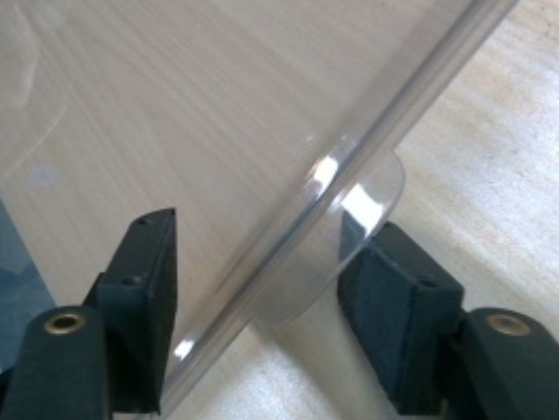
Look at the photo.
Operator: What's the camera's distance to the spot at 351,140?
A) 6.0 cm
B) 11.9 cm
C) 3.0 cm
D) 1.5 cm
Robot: B)
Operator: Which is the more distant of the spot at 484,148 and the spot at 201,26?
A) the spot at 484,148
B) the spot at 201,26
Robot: B)
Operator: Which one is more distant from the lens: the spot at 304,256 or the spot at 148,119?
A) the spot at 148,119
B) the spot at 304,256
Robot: A)
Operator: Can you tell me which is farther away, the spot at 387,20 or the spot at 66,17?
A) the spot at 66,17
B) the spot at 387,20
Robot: A)
